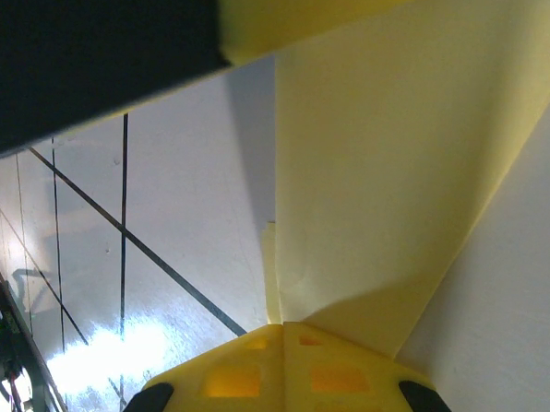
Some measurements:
Question: Which is at a greater distance from the camera, point (324, 39) or point (213, 185)? Tell me briefly.
Answer: I'd go with point (213, 185).

Question: Judging from the image, how far is point (173, 51) from the paper at (386, 169)? Tell me briefly.
Answer: Somewhere around 40 millimetres.

Question: How far away does the paper at (386, 169) sit from the point where this was shot? Tell me briefly.
Answer: I'd say 62 millimetres.

Question: How far away from the viewer does point (299, 139) sit? Tell me briefly.
Answer: 75 millimetres or so.

Question: Find the depth of point (80, 405). Tell me briefly.
Answer: Close to 259 millimetres.

Question: From where this photo was taken, how far away is point (422, 385)? Tell me briefly.
Answer: Close to 61 millimetres.

